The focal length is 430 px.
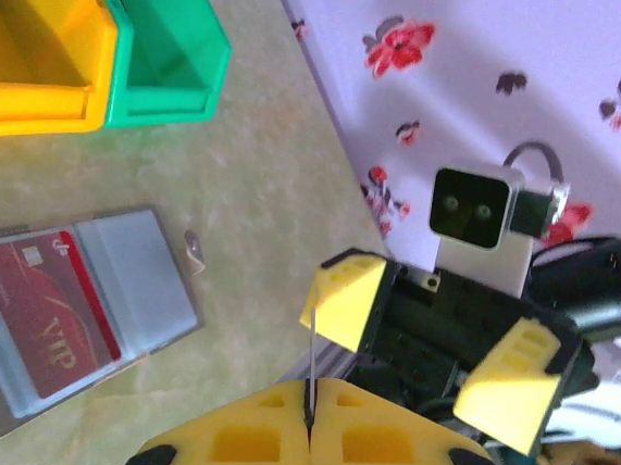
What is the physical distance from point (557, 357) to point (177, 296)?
0.25 metres

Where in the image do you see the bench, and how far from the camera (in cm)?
(263,179), 48.3 cm

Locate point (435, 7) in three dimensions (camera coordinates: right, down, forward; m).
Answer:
(0.192, -0.346, 0.661)

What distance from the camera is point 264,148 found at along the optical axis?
1.667ft

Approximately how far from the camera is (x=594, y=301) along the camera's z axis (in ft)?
0.85

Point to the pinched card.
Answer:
(311, 352)

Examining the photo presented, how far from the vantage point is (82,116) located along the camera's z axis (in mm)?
272

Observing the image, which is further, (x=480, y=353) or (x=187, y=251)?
(x=187, y=251)

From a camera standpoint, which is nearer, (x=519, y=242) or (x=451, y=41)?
(x=519, y=242)

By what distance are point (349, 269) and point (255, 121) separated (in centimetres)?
33.0

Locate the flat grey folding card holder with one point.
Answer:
(137, 275)

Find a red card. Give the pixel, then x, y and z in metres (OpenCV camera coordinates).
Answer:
[44, 314], at (-0.148, 0.046, 0.233)

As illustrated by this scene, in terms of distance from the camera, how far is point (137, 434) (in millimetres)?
263

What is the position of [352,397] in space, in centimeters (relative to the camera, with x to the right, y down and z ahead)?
(0.8, 3.1, 7.9)

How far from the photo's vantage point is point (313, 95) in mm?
687

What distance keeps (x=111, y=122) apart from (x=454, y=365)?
0.27 metres

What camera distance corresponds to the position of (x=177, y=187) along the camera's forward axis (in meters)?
0.37

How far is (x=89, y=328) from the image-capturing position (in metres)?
0.25

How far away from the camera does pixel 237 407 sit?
7.5 centimetres

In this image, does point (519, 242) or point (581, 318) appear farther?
point (581, 318)

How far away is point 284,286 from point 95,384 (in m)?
0.23
